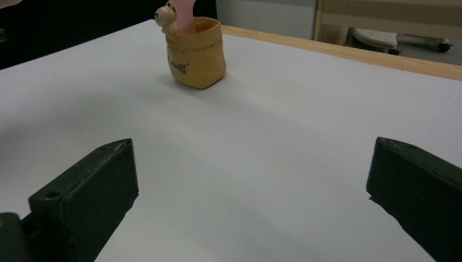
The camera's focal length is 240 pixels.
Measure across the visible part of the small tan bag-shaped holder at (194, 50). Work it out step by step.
Actual size ≈ 7.7 cm
Edge pixels: (167, 57), (222, 50)
Size in pixels = √((222 − 167)² + (57 − 50)²) = 55 px
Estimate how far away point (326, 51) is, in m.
0.433
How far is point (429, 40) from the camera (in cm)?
165.9
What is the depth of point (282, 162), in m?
0.219
